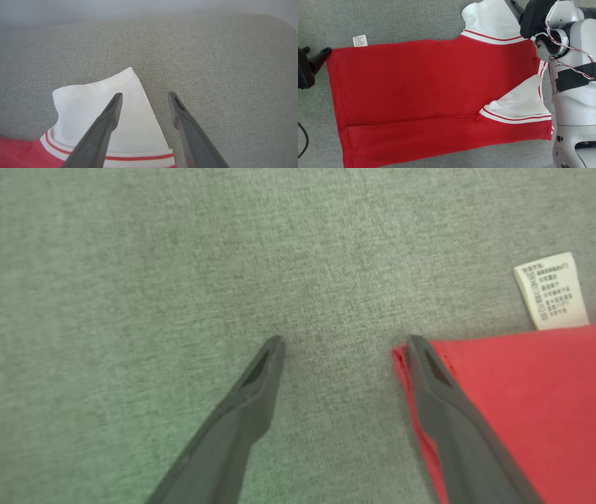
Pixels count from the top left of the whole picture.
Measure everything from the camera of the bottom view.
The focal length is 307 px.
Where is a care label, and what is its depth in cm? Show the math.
Position in the image: (552, 290)
Edges: (542, 257), (558, 327)
Apparent size = √((558 - 542)² + (327 - 257)²) = 72 px
Real size ≈ 2.9 cm
Distance = focal length × real size / apparent size = 307 × 2.9 / 72 = 12.4 cm
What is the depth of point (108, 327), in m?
0.091
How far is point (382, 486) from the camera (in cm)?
10.6
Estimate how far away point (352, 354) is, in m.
0.104
